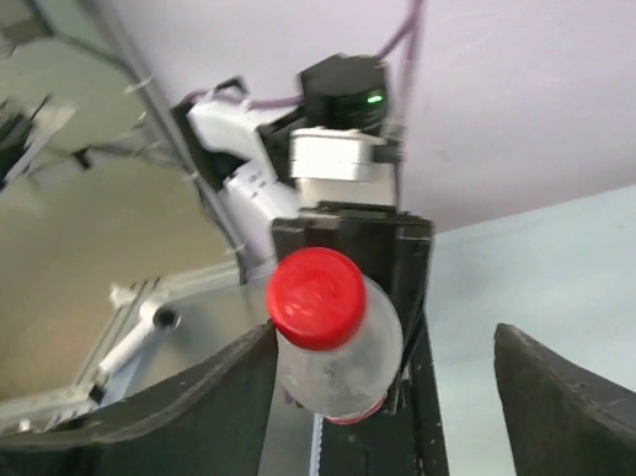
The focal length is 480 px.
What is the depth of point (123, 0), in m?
0.670
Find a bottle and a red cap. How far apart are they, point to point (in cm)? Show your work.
Bottle: at (336, 321), depth ≈ 15.1 cm
Red cap: at (316, 294), depth ≈ 15.5 cm
Gap in the image plane ≈ 1.1 cm
Depth gap = 15.5 - 15.1 = 0.4 cm
Straight-line distance = √(gap in the image plane² + depth gap²) = √(1.1² + 0.4²) = 1.2 cm
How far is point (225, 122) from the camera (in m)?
0.503
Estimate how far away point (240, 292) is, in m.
0.906
